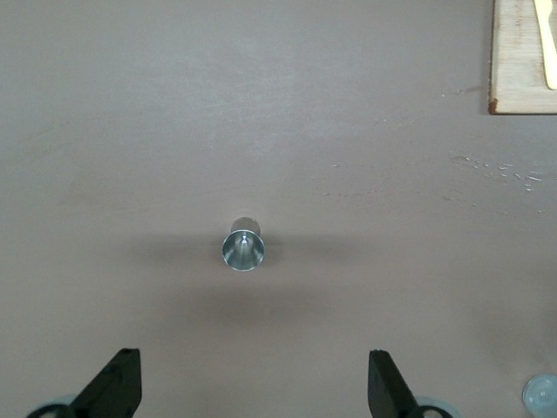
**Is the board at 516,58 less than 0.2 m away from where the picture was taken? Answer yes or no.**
no

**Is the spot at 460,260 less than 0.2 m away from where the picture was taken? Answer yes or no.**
no

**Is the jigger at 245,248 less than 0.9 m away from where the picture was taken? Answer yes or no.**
yes

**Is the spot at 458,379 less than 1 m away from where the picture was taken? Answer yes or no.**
yes

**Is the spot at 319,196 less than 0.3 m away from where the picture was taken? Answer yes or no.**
no

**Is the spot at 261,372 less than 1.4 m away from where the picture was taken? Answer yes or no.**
yes

